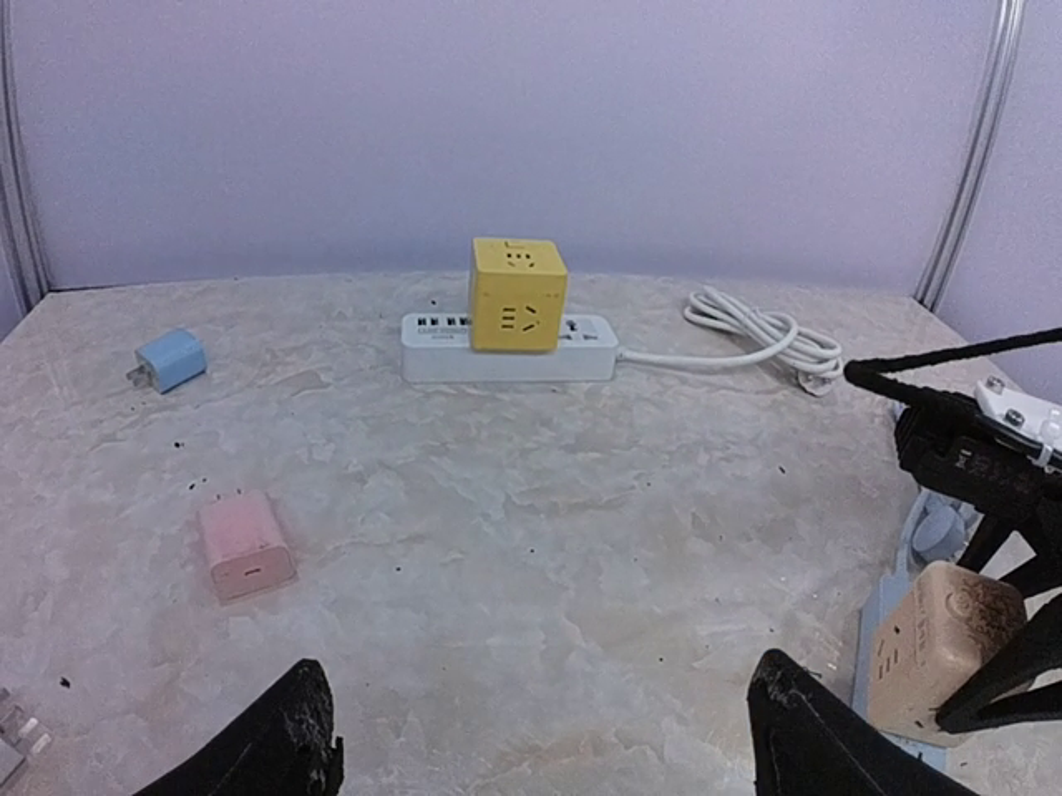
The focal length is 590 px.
Splitting the picture with one vertical line so the yellow cube @ column 518, row 286 and the pink adapter @ column 249, row 556 land on different sides, which side gets the yellow cube @ column 518, row 286: right or left?
right

Comparing closeness to the camera, which of these claims is a mistake: the pink adapter @ column 249, row 556 is nearer or the blue plug @ column 171, row 360 is nearer?
the blue plug is nearer

Is the claim 'the pink adapter @ column 249, row 556 is nearer the camera than the yellow cube @ column 518, row 286' true?
yes

Someone behind the camera has a finger on the blue plug @ column 171, row 360. Should I tell them to slide it left or right to reach the yellow cube @ column 518, row 286?
right

In a left-right mirrored copy of this photo, which side shows the blue plug @ column 171, row 360, left or right?
right

